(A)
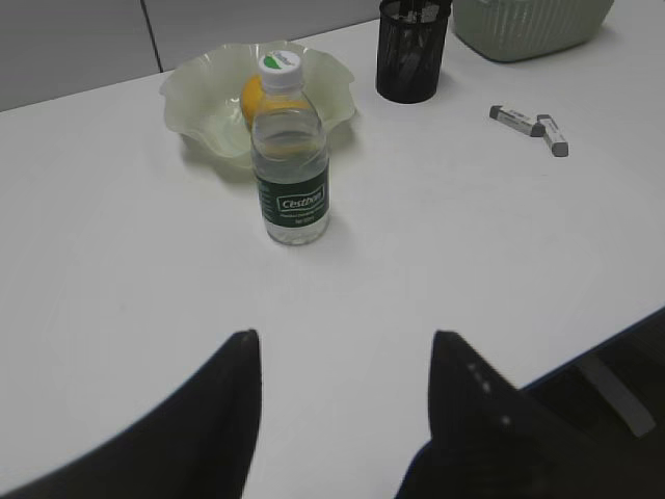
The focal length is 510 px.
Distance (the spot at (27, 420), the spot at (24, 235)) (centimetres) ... 19.2
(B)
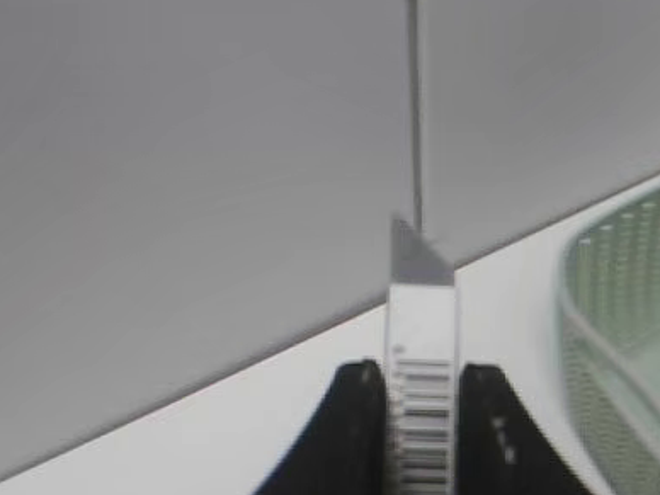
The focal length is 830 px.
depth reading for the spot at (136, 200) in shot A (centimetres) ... 51.3
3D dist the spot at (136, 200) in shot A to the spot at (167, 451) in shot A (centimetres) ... 47.8
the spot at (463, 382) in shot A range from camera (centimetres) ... 9.3
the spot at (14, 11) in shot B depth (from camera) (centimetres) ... 23.3
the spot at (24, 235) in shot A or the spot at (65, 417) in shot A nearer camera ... spot at (65, 417) in shot A
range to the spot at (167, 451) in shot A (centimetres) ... 7.1
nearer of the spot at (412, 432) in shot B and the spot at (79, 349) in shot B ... spot at (412, 432) in shot B
